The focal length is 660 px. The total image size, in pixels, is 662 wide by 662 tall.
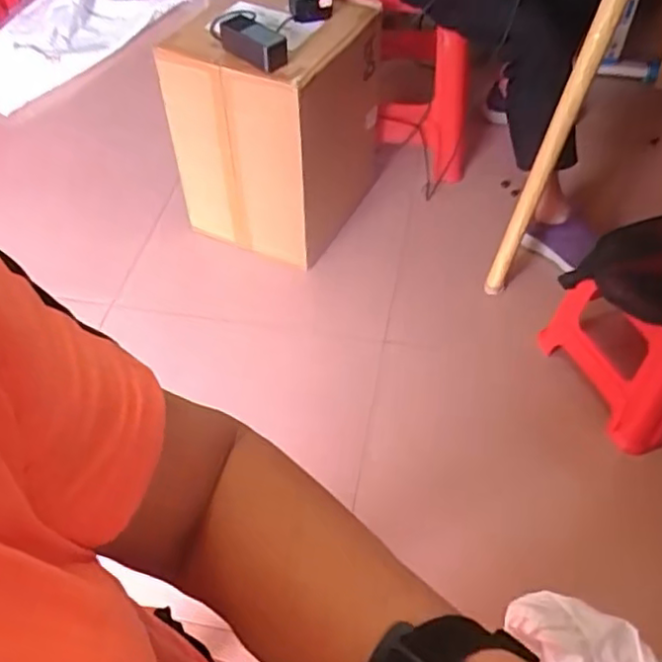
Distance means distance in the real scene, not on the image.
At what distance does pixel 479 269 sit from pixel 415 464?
47.3 cm

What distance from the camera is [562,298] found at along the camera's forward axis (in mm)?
1343

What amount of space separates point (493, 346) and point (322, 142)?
629 mm

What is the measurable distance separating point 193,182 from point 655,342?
101.9cm

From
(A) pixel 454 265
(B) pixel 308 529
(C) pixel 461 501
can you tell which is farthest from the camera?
(A) pixel 454 265

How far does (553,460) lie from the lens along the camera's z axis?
4.047 ft

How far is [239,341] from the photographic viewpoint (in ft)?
4.717

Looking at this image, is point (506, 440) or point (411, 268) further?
point (411, 268)

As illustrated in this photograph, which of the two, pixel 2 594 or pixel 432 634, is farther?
pixel 432 634

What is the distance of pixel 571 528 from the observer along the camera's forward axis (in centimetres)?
117.3

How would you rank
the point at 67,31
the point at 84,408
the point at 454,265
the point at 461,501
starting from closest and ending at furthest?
the point at 84,408
the point at 461,501
the point at 454,265
the point at 67,31

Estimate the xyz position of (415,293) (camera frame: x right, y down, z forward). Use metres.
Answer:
(0.189, -0.083, 1.495)

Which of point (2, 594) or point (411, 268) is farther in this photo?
point (411, 268)

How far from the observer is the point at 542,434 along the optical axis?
1263mm

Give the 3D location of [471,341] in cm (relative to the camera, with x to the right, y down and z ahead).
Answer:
(29.3, 2.2, 138.8)

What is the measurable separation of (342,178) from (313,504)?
144.9cm

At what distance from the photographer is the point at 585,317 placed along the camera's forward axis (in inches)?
54.17

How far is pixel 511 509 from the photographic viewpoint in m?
1.229

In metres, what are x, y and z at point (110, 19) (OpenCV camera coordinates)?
(-0.820, -1.157, 2.442)

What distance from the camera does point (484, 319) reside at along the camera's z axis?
1.407 meters

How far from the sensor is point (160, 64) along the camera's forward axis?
132.1cm

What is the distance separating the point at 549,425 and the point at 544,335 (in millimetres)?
188

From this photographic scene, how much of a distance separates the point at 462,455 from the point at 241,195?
27.89 inches
